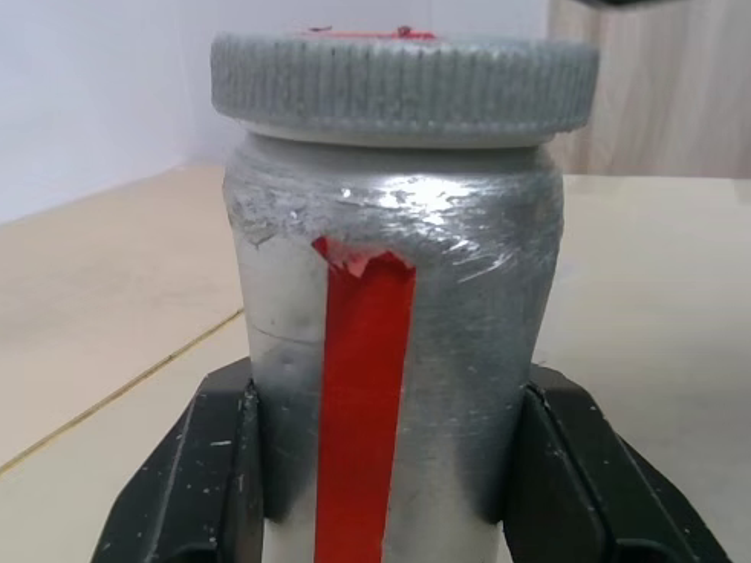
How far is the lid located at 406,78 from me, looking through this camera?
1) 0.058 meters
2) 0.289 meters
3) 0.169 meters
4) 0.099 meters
1
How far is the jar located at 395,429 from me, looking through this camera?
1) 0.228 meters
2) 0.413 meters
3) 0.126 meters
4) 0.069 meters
4
